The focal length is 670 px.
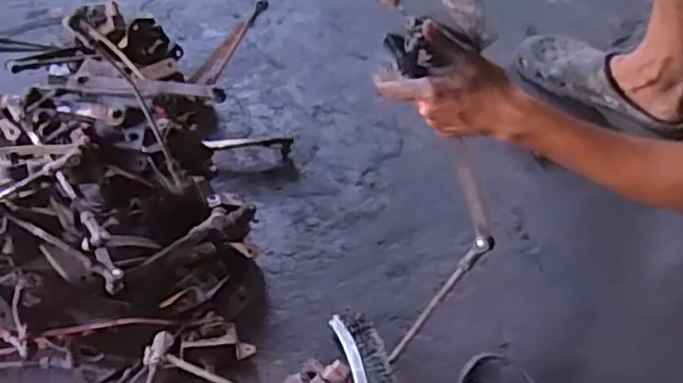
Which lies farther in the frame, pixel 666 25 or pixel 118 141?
pixel 666 25

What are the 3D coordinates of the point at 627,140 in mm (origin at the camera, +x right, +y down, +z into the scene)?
(281, -52, 723)

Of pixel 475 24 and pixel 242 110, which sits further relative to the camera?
pixel 242 110

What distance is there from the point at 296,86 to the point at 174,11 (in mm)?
325

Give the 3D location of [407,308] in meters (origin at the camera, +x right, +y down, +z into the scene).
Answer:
(0.084, 0.154, 0.920)

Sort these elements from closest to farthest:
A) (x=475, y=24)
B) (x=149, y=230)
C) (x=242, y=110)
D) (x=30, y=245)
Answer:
1. (x=475, y=24)
2. (x=30, y=245)
3. (x=149, y=230)
4. (x=242, y=110)

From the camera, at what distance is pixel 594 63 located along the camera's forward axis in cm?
114.1

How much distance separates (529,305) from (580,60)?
42.9cm

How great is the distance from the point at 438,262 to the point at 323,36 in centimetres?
49.8

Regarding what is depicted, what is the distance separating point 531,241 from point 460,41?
0.42m

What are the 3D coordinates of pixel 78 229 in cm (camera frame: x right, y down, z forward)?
(-32.6, 4.8, 80.1)

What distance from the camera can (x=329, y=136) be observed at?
3.535 ft

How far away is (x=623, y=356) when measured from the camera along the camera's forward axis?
1048 millimetres

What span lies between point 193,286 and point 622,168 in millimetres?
493

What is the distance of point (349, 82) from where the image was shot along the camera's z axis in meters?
1.18

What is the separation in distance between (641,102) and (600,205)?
222mm

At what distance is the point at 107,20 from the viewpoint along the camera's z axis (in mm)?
1101

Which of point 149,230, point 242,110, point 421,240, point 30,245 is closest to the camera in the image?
point 30,245

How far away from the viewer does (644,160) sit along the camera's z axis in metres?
0.73

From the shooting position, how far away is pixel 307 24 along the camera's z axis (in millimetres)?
1254

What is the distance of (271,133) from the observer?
3.543ft

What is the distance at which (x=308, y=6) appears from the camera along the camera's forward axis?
1284mm
